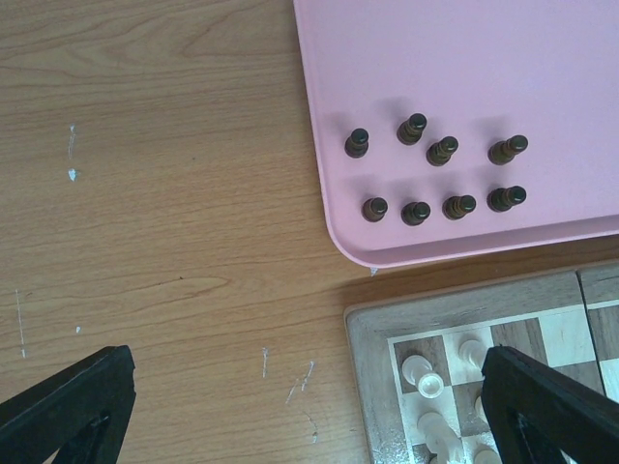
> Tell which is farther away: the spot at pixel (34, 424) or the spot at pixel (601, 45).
the spot at pixel (601, 45)
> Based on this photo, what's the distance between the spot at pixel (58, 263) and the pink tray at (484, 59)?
327 mm
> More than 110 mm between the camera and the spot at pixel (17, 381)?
yes
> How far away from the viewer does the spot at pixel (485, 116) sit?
257 mm
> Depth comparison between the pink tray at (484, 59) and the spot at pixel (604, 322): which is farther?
the pink tray at (484, 59)
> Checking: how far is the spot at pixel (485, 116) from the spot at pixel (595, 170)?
83 mm
